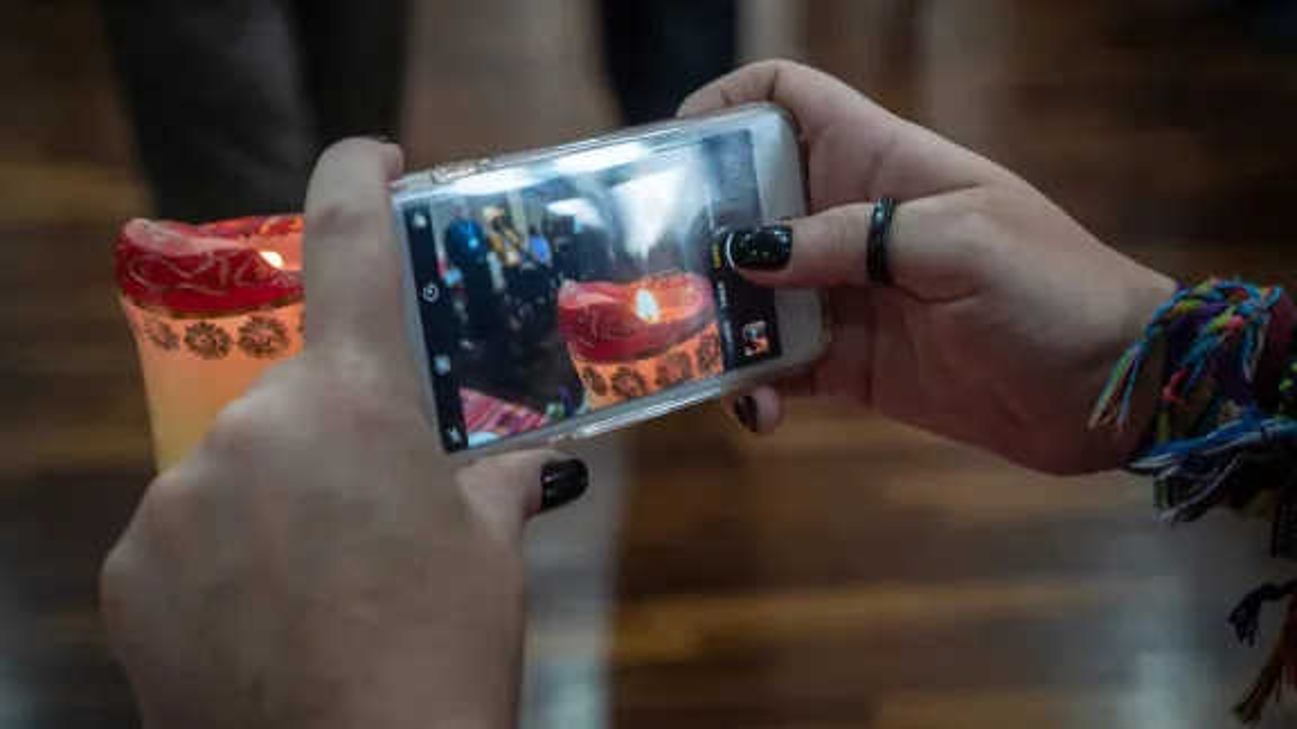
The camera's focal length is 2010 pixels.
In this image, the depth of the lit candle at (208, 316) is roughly 30.1 in.
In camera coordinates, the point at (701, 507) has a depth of 40.6 in.
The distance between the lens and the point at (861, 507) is 40.8 in.
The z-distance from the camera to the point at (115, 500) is 39.8 in.
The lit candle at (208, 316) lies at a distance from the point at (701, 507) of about 13.5 in.
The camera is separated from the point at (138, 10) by 35.2 in.
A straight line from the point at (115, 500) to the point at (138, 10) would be 10.2 in long.
